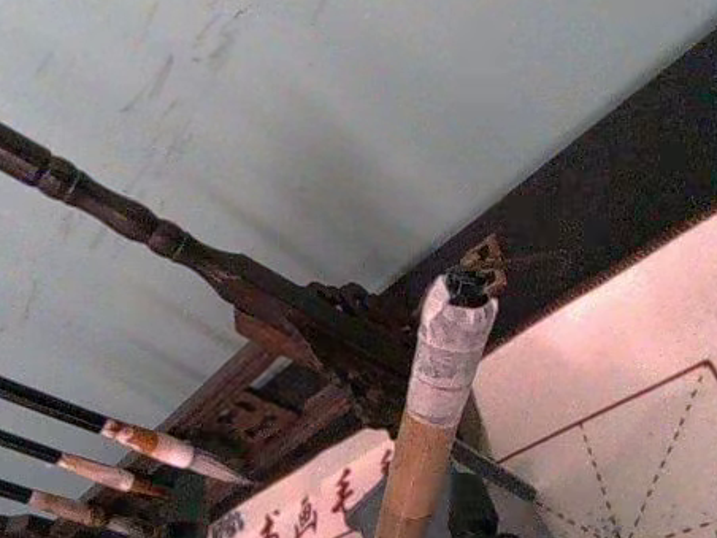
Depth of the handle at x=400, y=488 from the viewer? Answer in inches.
Estimated at 6.2 inches.
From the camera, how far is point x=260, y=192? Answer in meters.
Looks like 0.345 meters.
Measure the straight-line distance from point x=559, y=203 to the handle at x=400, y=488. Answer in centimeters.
Estimated: 19.9 centimeters.
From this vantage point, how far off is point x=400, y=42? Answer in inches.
Approximately 11.5 inches.
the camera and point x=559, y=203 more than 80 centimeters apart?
No
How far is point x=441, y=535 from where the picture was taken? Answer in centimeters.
The depth is 19.2 centimeters.
